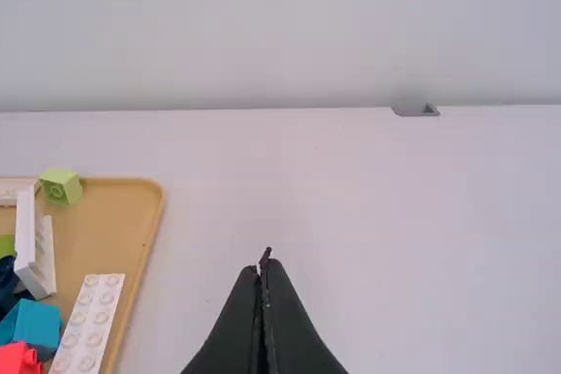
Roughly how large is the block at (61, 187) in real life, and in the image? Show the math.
Physical size ~ 3.8 cm
Edge pixels: (42, 187), (81, 187)
Size in pixels = 81 - 42 = 39 px
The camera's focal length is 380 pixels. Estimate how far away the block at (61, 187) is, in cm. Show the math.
Depth = focal length * physical size / size in pixels = 380 * 3.8 / 39 = 37.0 cm
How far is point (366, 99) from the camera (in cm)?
59.5
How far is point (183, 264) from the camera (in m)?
0.327
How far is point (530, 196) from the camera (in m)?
0.402
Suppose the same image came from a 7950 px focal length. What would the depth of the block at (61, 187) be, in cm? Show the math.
Depth = focal length * physical size / size in pixels = 7950 * 3.8 / 39 = 774.6 cm
